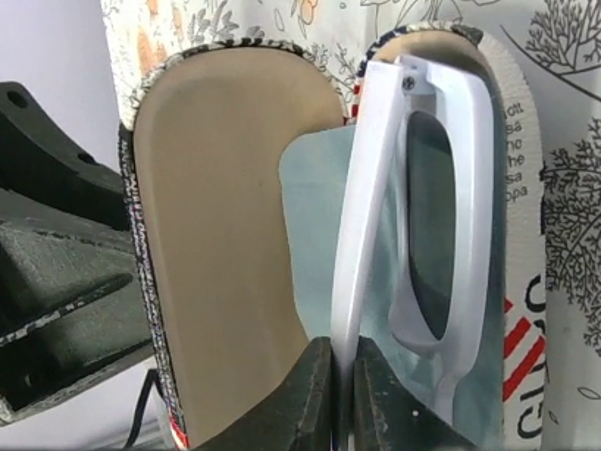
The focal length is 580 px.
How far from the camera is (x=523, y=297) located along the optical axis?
0.107 metres

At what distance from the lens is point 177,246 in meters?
0.133

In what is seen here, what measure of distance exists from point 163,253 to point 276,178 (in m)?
0.031

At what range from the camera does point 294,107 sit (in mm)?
135

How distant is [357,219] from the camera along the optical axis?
11.0 centimetres

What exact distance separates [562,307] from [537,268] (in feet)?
0.075

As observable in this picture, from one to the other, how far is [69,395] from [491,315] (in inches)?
5.12

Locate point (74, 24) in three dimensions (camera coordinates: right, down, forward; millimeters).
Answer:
(-205, -182, 557)

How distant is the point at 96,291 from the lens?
171 millimetres

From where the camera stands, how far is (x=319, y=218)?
0.439ft

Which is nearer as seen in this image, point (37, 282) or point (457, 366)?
point (457, 366)

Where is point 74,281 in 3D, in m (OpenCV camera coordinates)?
(-0.066, 0.017, 0.172)

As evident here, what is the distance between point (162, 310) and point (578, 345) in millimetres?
95

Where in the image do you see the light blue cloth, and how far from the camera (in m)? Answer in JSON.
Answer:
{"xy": [312, 243], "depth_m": 0.138}

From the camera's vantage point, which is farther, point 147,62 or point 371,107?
point 147,62

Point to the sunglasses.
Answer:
(437, 199)

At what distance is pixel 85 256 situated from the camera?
170mm

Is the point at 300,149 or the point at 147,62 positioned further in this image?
the point at 147,62

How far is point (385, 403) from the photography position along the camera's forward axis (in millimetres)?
95
